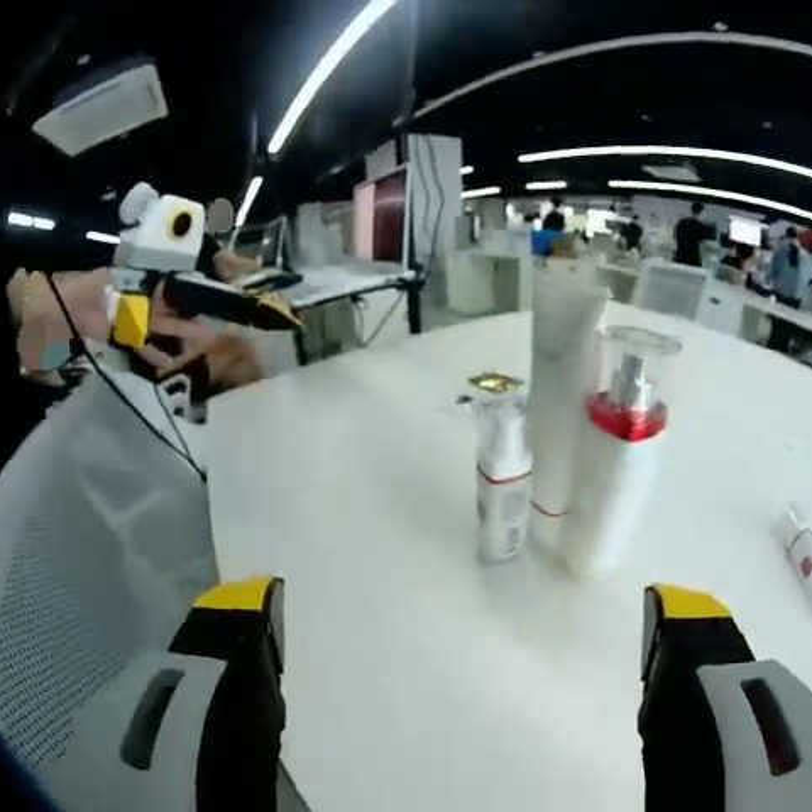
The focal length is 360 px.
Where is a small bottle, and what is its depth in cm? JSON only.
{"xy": [504, 460], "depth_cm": 19.2}
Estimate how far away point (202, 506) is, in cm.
30.7
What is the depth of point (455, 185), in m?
4.246
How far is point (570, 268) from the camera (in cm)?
251.9
